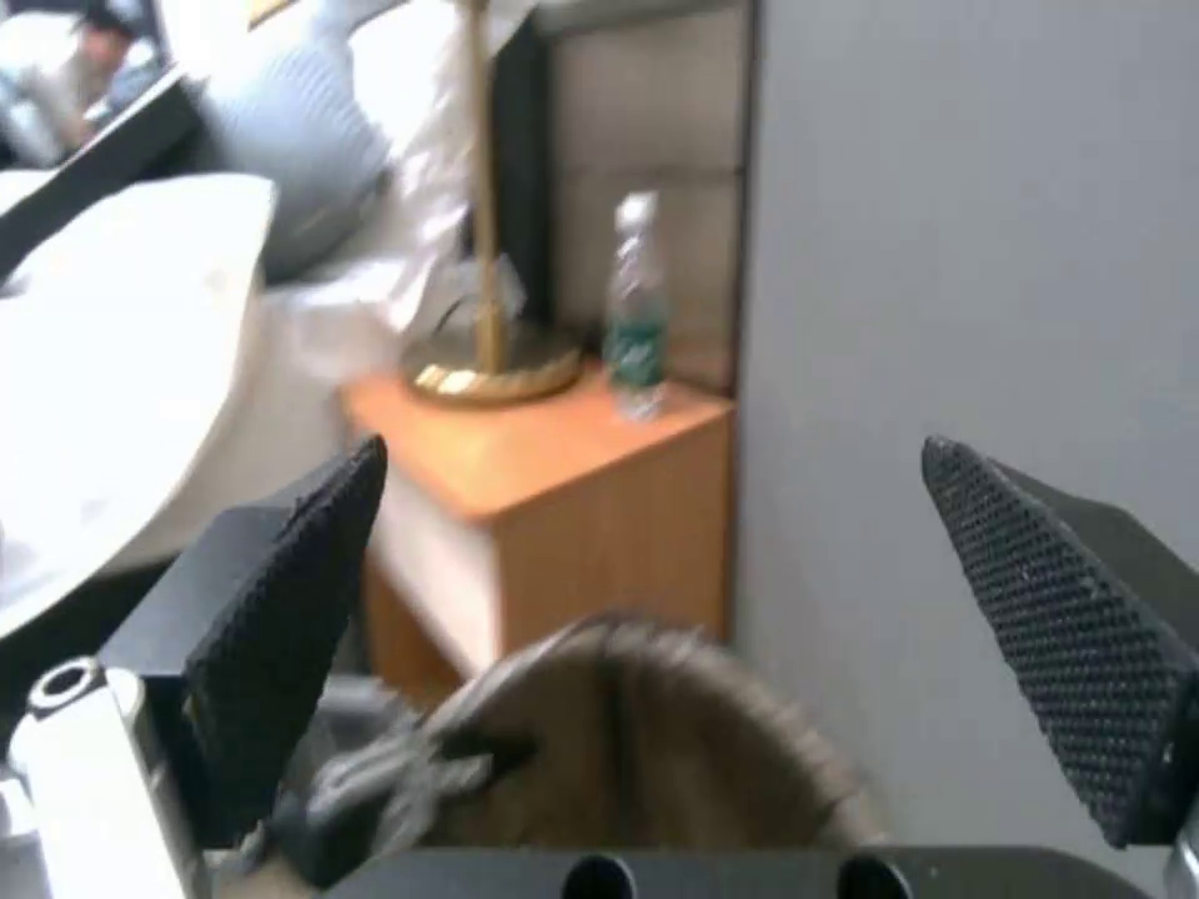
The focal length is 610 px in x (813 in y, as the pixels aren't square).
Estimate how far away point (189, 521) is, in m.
0.706
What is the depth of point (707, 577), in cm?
74.1
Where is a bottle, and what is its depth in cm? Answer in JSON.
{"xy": [635, 345], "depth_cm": 65.6}
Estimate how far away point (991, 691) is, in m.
0.534
